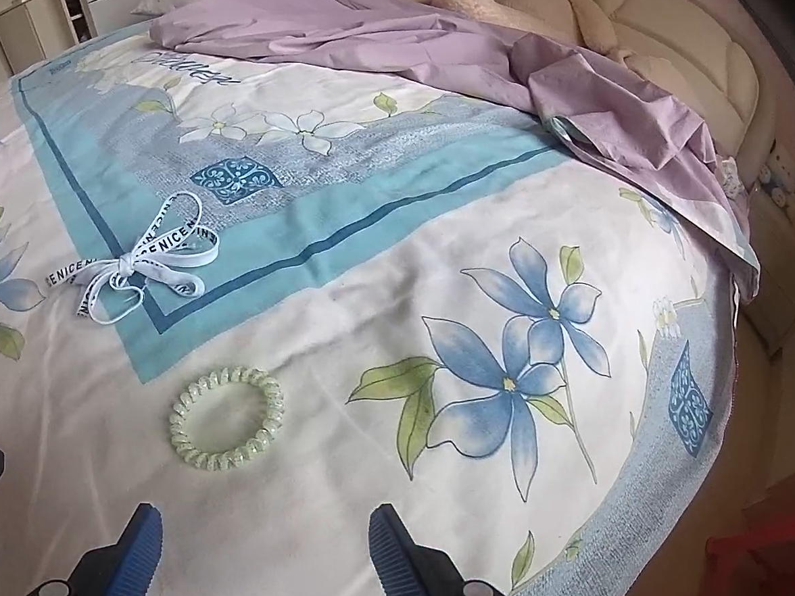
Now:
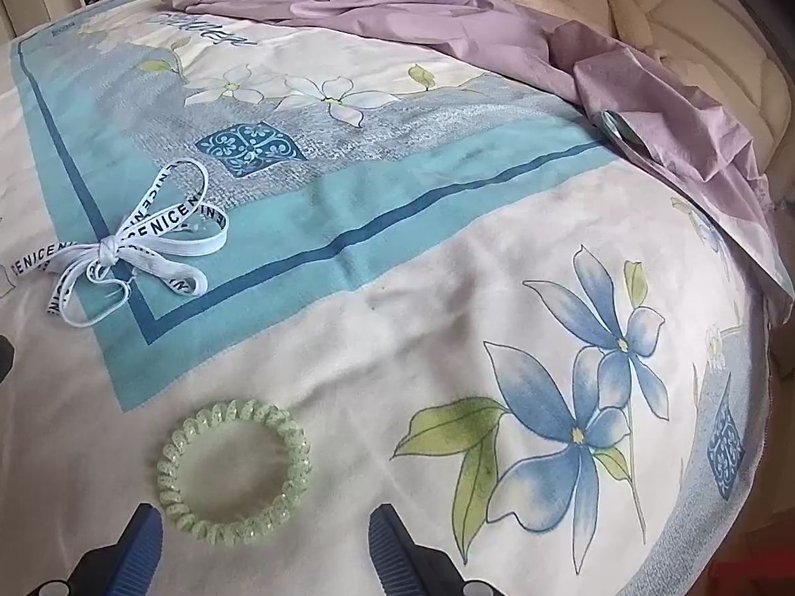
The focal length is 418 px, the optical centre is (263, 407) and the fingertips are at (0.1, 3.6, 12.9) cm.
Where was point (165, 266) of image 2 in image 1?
[171, 275]
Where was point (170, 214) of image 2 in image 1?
[173, 235]
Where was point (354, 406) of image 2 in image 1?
[317, 368]
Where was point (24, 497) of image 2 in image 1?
[61, 456]
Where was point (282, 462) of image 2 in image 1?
[263, 408]
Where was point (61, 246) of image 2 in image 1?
[88, 262]
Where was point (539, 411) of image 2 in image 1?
[470, 366]
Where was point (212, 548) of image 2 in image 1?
[211, 474]
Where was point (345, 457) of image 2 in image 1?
[311, 403]
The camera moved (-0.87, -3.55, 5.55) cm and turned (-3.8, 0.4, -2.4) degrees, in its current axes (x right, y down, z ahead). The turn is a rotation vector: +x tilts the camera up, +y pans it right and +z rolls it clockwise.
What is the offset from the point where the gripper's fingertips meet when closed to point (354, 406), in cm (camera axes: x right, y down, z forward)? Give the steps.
In image 1: (317, 368)
Lens distortion: small
Corrected for the turn = (317, 368) rotated by (3.8, -0.4, 2.4) degrees = (317, 342)
Shift in y = 342 − 406 = -64 px
Pixels from centre = 342 − 407 = -65 px
Depth = (focal length × move down − pixels from centre × move ahead) ÷ shift = (418 × (-3.55) − (-65) × 5.55) ÷ (-64) = (-1483.9 − (-360.75)) ÷ (-64) = -1123.15 ÷ (-64) = 17.5 cm
Right of the camera = (x − centre x) × depth ÷ focal length = (354 − 263) × 17.5 ÷ 418 = 3.8 cm
Down from the camera = (y − centre y) × depth ÷ focal length = (406 − 407) × 17.5 ÷ 418 = 0.0 cm
Offset = (right, down, depth) − fingertips = (3.8, 0.0, 17.5) − (0.1, 3.6, 12.9) = (3.7, -3.6, 4.6) cm
Between the fingers? no
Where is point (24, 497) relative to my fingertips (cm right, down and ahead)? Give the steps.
In image 1: (61, 456)
Lens distortion: too large to triangulate
Estimated depth ≈ 17.6 cm
Right of the camera ≈ -11.6 cm
Down from the camera ≈ 4.4 cm
Offset = (right, down, depth) − fingertips = (-11.6, 4.4, 17.6) − (0.1, 3.6, 12.9) = (-11.7, 0.8, 4.7) cm
Between the fingers? no
